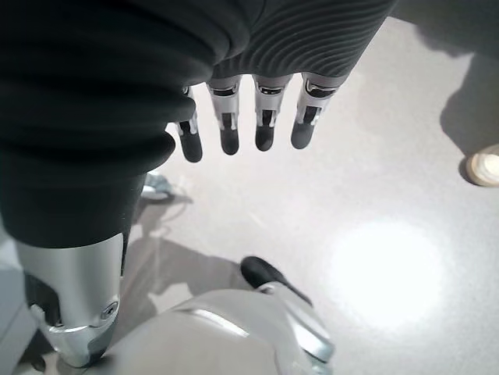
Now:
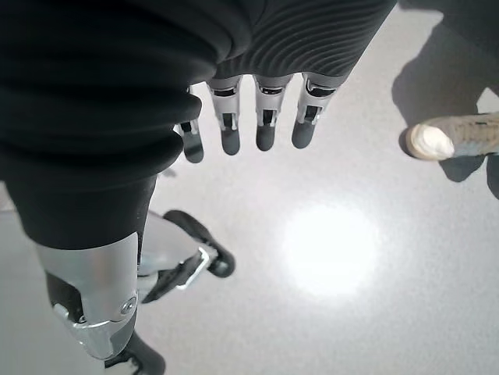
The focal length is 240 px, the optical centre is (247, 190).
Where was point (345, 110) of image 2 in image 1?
[398, 148]
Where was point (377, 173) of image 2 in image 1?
[442, 204]
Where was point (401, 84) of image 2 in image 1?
[449, 117]
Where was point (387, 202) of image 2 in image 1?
[458, 233]
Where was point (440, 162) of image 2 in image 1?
out of view
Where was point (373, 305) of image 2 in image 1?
[460, 342]
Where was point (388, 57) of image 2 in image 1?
[433, 94]
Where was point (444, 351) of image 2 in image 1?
out of view
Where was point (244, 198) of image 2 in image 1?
[311, 239]
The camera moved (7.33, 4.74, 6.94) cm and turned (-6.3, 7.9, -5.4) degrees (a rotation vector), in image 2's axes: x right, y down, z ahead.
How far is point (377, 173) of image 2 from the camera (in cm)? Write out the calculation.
In image 1: (442, 204)
Lens distortion: small
With the camera's turn undone = (442, 204) rotated by (6.3, -7.9, 5.4) degrees = (391, 193)
Disparity in y = 193 − 173 = 20 px
Pixels from centre = 193 − 190 = 3 px
Depth = (focal length × move down − pixels from centre × move ahead) ÷ disparity = (240 × 4.74 − 3 × 6.94) ÷ 20 = (1137.6 − 20.82) ÷ 20 = 1116.78 ÷ 20 = 55.8 cm
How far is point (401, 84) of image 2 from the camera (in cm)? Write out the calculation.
In image 1: (449, 117)
Lens distortion: small
With the camera's turn undone = (449, 117) rotated by (6.3, -7.9, 5.4) degrees = (410, 113)
Disparity in y = 113 − 84 = 29 px
Pixels from centre = 113 − 190 = -77 px
Depth = (focal length × move down − pixels from centre × move ahead) ÷ disparity = (240 × 4.74 − (-77) × 6.94) ÷ 29 = (1137.6 − (-534.38)) ÷ 29 = 1671.98 ÷ 29 = 57.7 cm
